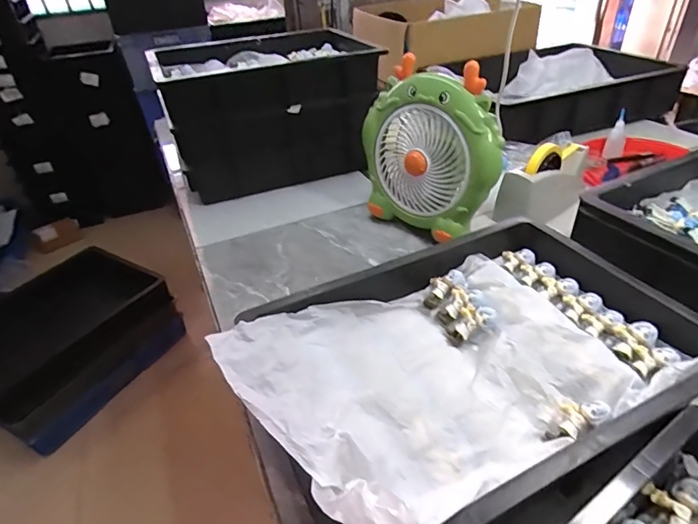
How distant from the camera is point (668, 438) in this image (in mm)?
358

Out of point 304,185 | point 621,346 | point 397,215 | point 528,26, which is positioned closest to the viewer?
point 621,346

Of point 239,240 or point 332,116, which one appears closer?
point 239,240

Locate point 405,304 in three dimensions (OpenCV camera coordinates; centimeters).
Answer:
(7.5, 5.6, 57.6)

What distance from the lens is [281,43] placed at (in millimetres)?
1041

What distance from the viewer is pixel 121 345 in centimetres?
171.6

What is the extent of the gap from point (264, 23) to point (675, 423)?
8.282 feet

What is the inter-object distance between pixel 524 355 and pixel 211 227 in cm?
74.9

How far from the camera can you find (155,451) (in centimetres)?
189.5

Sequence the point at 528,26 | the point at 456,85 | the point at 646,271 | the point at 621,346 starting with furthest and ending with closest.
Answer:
the point at 528,26, the point at 456,85, the point at 646,271, the point at 621,346

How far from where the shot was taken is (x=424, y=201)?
0.780 m

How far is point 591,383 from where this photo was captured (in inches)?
17.69

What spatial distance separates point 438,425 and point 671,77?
3.944 feet

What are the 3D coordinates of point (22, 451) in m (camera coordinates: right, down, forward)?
(-1.200, 0.696, 1.609)

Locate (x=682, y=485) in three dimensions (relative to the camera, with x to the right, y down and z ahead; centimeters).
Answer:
(28.1, 18.8, 36.8)

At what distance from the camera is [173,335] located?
189.0 centimetres

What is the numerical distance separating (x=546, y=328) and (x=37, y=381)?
177.0 centimetres

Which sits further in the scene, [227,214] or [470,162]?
[227,214]

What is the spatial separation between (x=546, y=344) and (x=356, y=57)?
2.135 feet

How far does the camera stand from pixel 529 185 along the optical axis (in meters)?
0.745

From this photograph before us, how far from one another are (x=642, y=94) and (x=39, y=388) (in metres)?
2.135

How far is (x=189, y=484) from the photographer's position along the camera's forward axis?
1.933 m

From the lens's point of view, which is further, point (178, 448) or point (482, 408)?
point (178, 448)
